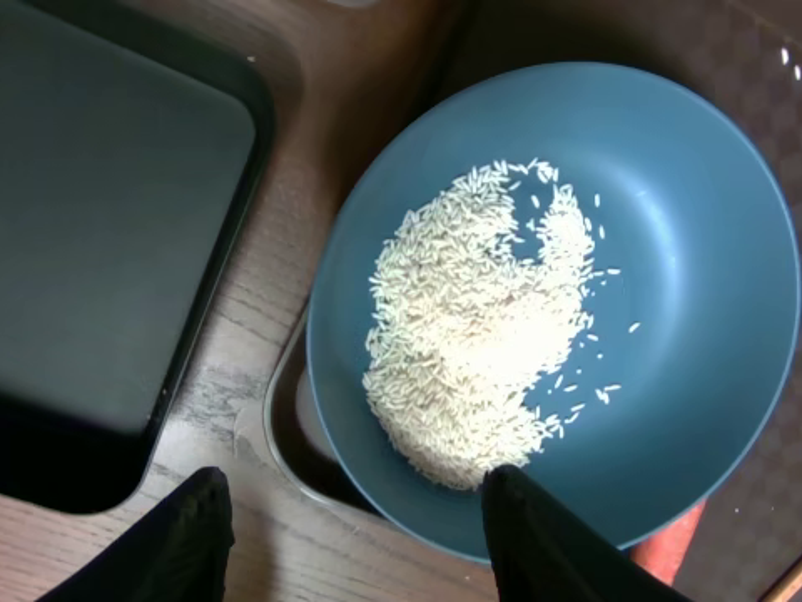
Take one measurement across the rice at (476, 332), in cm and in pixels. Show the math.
Actual size ≈ 14.9 cm
Edge pixels: (466, 489), (488, 165)
Size in pixels = √((488 - 466)² + (489 - 165)²) = 325 px
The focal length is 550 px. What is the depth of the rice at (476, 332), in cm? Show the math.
Distance = focal length · actual size / size in pixels = 550 · 14.9 / 325 = 25.2 cm
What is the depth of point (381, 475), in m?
0.227
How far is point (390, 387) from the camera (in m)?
0.246
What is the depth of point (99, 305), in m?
0.235
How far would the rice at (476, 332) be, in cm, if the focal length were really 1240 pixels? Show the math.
Distance = focal length · actual size / size in pixels = 1240 · 14.9 / 325 = 56.8 cm
